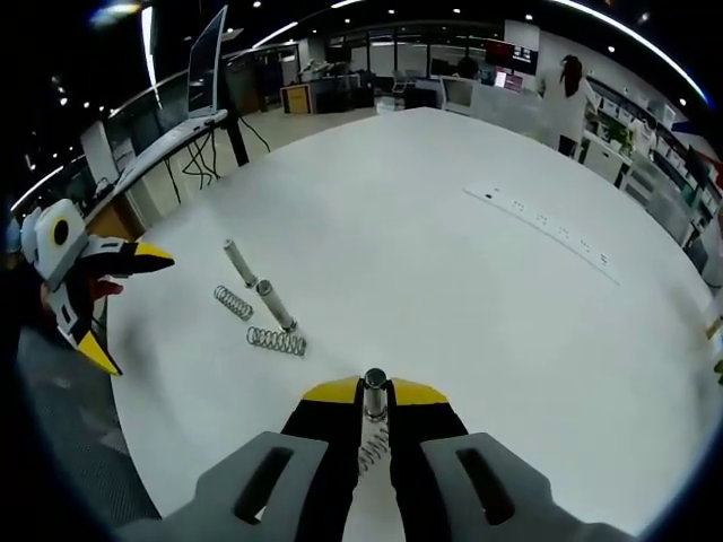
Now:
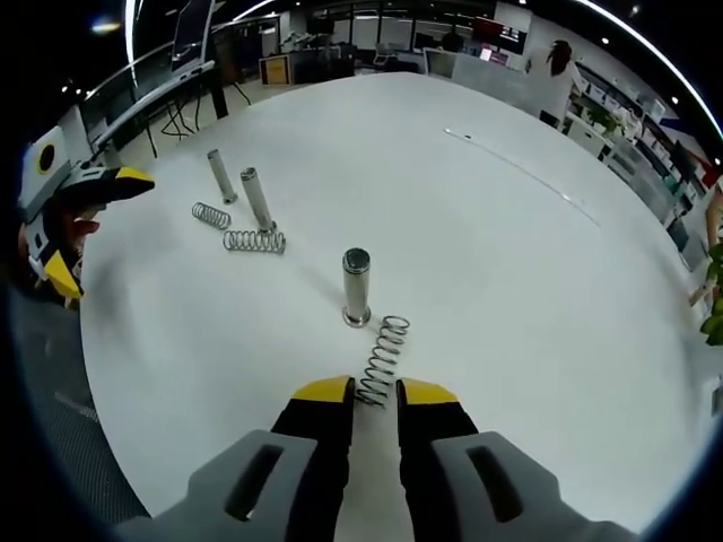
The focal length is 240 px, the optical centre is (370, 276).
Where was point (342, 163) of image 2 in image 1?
[359, 243]
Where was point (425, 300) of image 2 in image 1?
hidden
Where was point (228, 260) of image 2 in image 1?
[252, 352]
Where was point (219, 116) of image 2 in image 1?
[240, 163]
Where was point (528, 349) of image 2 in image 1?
[520, 439]
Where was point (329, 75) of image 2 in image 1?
[349, 104]
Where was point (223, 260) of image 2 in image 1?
[247, 351]
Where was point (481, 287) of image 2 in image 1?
[484, 386]
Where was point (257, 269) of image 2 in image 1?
[280, 366]
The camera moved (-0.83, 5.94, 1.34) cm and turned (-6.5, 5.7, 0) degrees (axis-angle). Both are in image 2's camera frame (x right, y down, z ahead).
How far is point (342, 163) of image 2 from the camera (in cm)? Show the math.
Same point in image 1: (359, 243)
Lens distortion: too large to triangulate
Estimated depth ≈ 24.4 cm
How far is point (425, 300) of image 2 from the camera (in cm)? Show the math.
Same point in image 1: hidden, so can't triangulate
Estimated depth ≈ 15.5 cm
